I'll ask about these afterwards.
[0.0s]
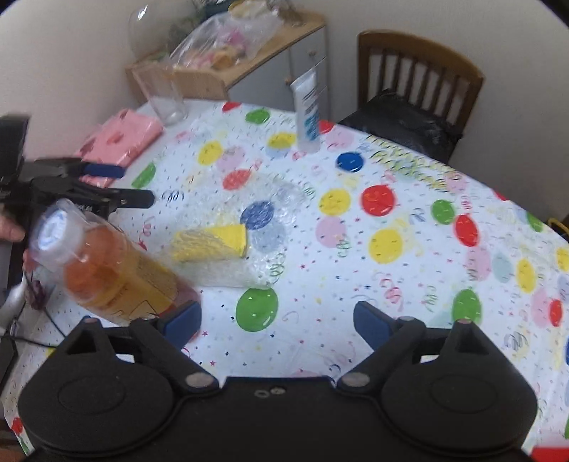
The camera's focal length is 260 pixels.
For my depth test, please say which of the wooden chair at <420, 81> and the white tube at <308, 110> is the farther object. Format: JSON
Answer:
{"estimate": "wooden chair"}
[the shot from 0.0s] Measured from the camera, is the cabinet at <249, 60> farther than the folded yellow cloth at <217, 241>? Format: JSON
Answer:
{"estimate": true}
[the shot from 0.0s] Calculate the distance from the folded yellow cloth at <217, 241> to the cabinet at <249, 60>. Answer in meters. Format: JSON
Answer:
{"estimate_m": 0.494}
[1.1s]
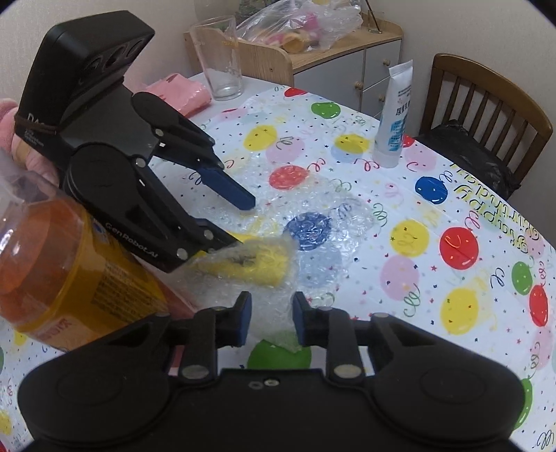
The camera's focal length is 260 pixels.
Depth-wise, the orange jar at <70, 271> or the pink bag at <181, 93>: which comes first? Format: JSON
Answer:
{"estimate": "orange jar"}
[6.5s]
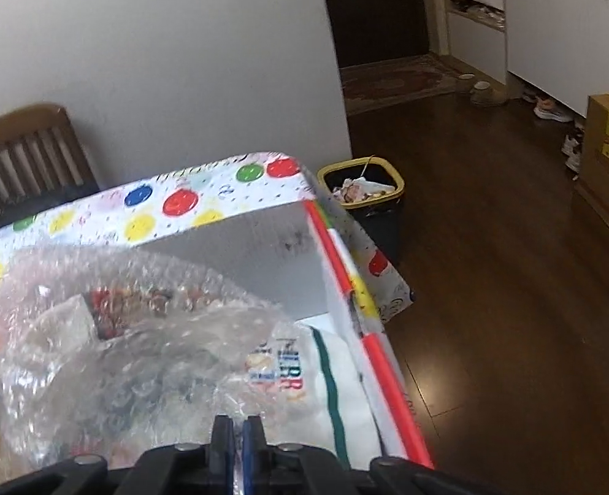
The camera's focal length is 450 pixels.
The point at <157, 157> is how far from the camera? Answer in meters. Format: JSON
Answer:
{"estimate_m": 1.259}
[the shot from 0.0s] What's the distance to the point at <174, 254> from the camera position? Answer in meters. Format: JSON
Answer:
{"estimate_m": 0.299}
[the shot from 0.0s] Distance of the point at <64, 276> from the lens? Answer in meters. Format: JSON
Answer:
{"estimate_m": 0.124}
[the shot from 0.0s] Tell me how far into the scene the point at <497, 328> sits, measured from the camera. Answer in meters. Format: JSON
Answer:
{"estimate_m": 0.214}
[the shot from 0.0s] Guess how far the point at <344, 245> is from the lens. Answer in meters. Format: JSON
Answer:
{"estimate_m": 0.291}
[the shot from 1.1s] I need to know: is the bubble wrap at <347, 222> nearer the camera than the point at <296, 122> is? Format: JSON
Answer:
{"estimate": true}
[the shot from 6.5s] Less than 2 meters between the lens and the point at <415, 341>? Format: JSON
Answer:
{"estimate": true}
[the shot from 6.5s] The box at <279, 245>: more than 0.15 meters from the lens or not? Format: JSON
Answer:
{"estimate": true}
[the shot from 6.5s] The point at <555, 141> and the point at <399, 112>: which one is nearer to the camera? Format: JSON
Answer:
{"estimate": "point at <555, 141>"}
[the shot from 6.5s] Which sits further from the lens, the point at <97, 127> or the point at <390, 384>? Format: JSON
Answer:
{"estimate": "point at <97, 127>"}
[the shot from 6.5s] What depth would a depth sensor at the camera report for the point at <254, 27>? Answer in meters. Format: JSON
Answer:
{"estimate_m": 1.112}
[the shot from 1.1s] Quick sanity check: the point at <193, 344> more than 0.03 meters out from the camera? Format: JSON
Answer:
{"estimate": true}
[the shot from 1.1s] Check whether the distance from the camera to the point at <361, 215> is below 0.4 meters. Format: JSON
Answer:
{"estimate": true}
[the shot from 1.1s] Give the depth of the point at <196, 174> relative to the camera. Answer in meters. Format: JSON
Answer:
{"estimate_m": 0.294}
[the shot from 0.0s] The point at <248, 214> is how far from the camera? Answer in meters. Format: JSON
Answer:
{"estimate_m": 0.329}
